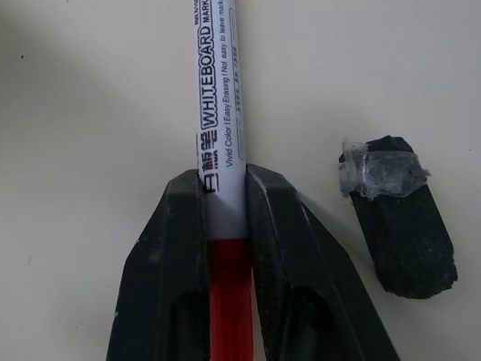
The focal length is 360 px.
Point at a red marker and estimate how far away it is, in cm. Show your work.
Location: (220, 108)
Edges: (197, 151), (243, 148)
Size in pixels = √((243 − 197)² + (151 − 148)²) = 46 px
Actual size ≈ 1.2 cm
Depth = focal length × actual size / size in pixels = 360 × 1.2 / 46 = 9.4 cm
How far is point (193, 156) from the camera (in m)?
0.11
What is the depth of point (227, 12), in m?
0.11
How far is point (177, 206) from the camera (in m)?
0.07
